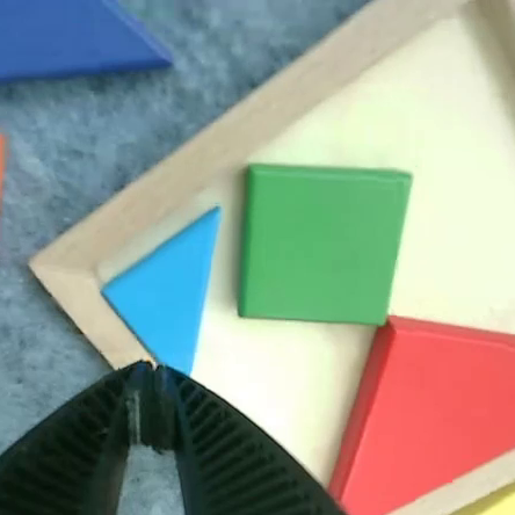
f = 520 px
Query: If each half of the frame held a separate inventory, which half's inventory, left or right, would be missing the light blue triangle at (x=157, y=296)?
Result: right
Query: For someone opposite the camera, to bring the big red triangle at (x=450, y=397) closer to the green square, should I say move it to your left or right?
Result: right
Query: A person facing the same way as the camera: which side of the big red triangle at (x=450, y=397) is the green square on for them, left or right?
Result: left
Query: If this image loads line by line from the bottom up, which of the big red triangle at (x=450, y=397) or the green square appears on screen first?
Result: the big red triangle
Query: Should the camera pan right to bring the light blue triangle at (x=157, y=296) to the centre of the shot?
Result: no
